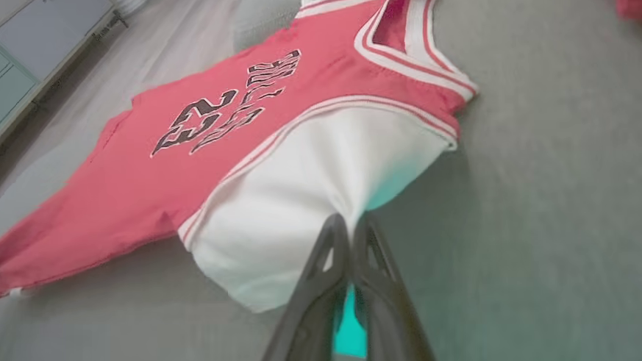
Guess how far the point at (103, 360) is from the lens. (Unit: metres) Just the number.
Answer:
0.242
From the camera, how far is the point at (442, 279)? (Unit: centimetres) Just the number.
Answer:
16.9
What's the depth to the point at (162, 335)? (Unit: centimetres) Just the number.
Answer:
22.8
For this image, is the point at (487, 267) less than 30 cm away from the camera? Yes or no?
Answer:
Yes
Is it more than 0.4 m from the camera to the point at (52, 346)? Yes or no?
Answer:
No
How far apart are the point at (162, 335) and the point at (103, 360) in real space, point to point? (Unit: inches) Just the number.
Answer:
2.1
